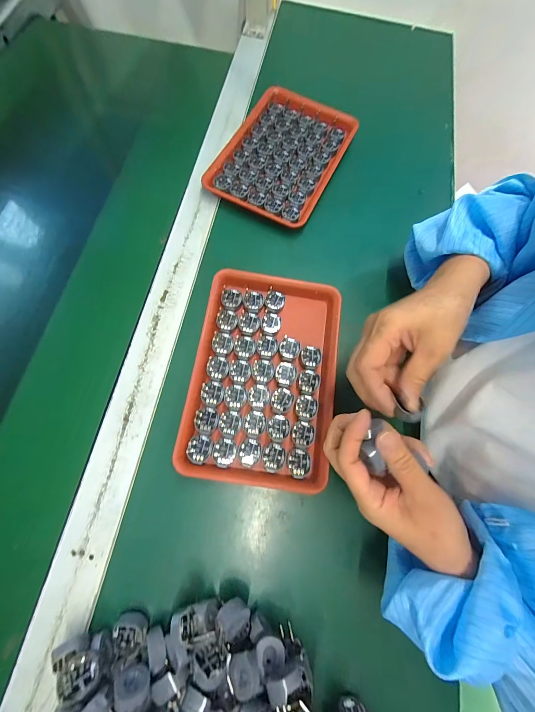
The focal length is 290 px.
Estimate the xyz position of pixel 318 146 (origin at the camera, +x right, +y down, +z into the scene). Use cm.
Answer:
(7.8, -32.3, 44.9)

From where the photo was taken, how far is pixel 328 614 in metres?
0.29

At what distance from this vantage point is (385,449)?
22.3 cm

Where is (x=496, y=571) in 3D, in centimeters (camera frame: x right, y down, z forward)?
(16.1, 15.2, 20.5)

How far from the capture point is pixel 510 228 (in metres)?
0.27

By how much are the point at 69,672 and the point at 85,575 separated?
0.07 meters

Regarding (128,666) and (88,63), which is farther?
(88,63)

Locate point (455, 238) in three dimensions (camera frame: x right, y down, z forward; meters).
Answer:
(0.181, -0.113, 0.280)

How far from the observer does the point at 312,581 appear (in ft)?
0.95

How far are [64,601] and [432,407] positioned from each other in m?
0.39

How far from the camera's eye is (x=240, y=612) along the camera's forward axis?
0.825ft

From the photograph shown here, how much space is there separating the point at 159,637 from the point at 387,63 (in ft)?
3.26

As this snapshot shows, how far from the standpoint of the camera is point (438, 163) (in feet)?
1.56

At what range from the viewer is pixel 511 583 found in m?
0.20

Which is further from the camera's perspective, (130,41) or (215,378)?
(130,41)

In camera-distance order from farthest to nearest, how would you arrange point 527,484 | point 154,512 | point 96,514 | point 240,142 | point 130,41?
point 130,41, point 240,142, point 154,512, point 96,514, point 527,484

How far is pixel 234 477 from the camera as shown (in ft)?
0.96

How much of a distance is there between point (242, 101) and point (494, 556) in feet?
2.20

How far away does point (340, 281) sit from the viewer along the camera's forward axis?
0.41 metres

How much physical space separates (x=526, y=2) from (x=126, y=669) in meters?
1.14

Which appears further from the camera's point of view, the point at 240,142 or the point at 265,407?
the point at 240,142

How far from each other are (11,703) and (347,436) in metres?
0.36

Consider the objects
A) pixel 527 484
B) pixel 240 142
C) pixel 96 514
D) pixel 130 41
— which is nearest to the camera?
pixel 527 484
